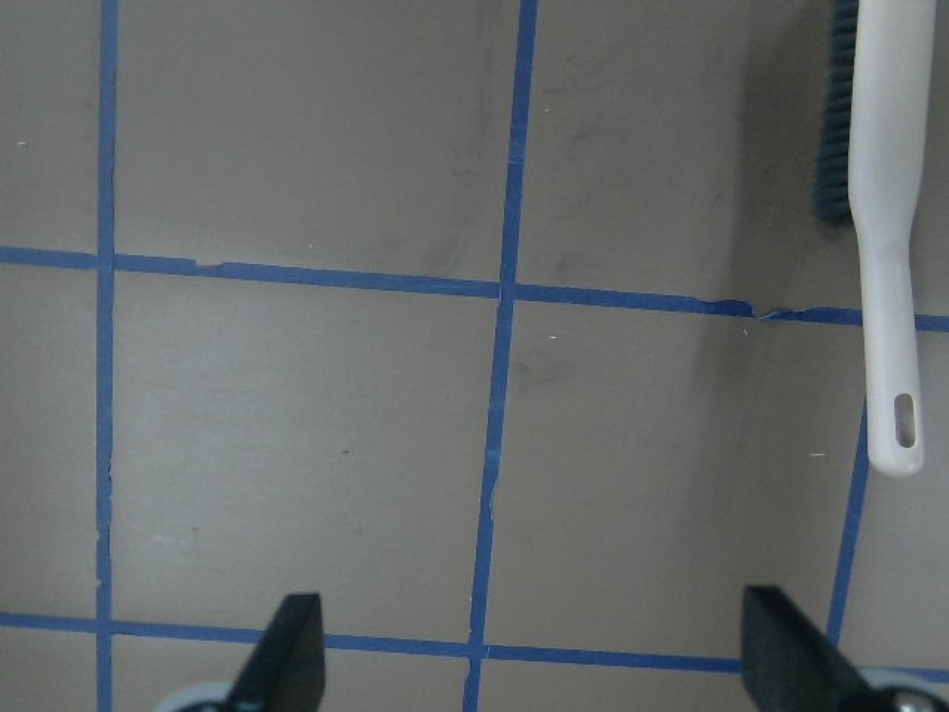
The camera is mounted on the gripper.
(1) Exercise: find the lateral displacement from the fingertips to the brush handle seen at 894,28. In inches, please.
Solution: 8.0 inches to the right, approximately.
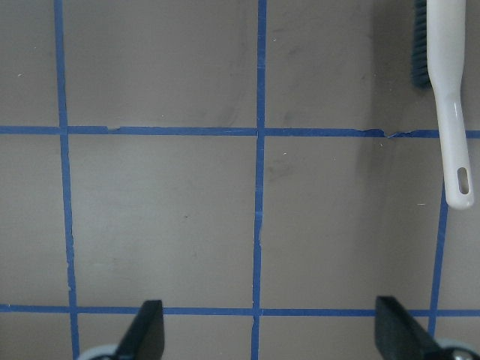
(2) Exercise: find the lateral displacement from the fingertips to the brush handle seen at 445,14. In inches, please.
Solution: 7.9 inches to the right, approximately.
